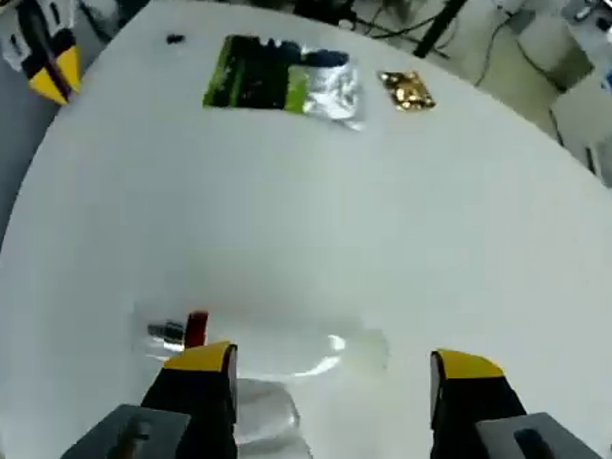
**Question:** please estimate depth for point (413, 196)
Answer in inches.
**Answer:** roughly 10.1 in

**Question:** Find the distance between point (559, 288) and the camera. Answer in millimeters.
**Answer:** roughly 280 mm

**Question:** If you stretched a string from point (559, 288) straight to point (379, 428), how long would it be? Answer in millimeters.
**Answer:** roughly 314 mm

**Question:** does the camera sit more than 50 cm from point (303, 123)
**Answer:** no

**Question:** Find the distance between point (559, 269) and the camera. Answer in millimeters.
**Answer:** roughly 288 mm

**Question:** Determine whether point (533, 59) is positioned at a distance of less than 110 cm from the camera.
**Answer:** no

